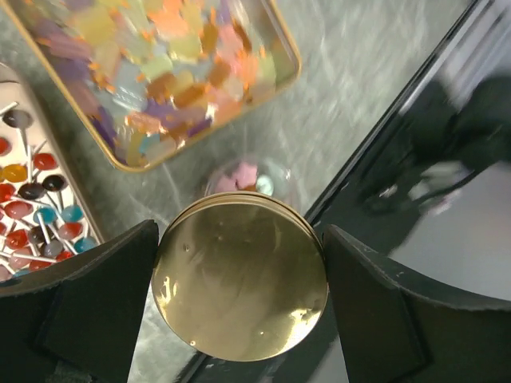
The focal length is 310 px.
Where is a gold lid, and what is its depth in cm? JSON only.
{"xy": [240, 290], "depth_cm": 13.6}
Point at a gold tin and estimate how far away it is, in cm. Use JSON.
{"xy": [263, 13], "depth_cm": 28.5}
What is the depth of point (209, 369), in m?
0.309
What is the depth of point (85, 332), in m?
0.084
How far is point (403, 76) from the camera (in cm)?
40.8
